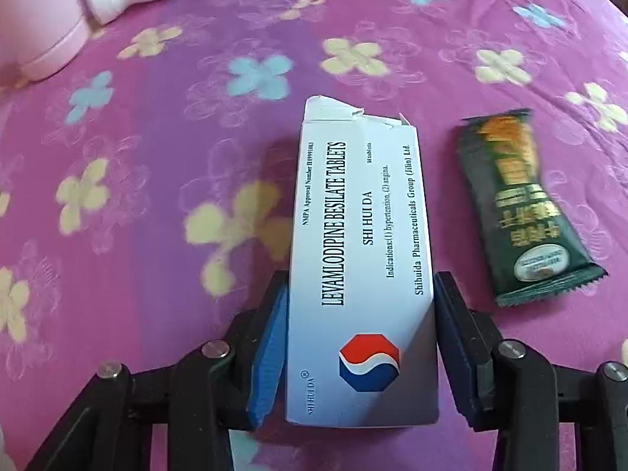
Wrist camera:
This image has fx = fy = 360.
1. Grasp planning: width of the white carton?
4.3 centimeters
2. Between the white carton and the purple flowered cloth near (87,215), which is further from where the shot was taken?
The purple flowered cloth
